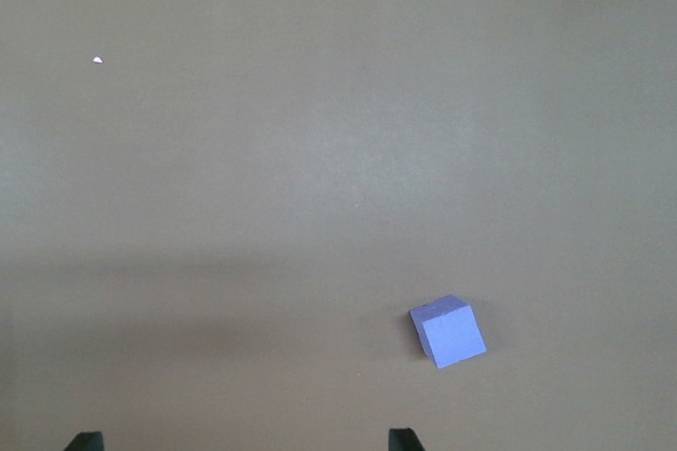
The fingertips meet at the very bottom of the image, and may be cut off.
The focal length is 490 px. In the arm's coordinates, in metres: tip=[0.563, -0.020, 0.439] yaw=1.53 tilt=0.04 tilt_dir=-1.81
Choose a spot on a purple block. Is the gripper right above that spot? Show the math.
Purple block: pixel (450, 337)
Where the gripper would land: (283, 269)
Gap right in the picture ≈ 0.190 m
Gap up in the picture ≈ -0.072 m
Picture right, in the arm's axes = (cos(yaw), sin(yaw)) = (cos(1.53), sin(1.53)) = (0.041, 0.999)
Picture up, in the arm's axes = (-sin(yaw), cos(yaw)) = (-0.999, 0.041)
Move = gap right * picture right + gap up * picture up = 0.190 * (0.041, 0.999) + (-0.072) * (-0.999, 0.041) = (0.080, 0.187) m
Target = tip + move = (0.563, -0.020) + (0.080, 0.187) = (0.643, 0.167) m
Length of the move = sqrt(0.080^2 + 0.187^2) = 0.203 m
Lined up (within 0.02 m)? 0.203 >= 0.02, so no
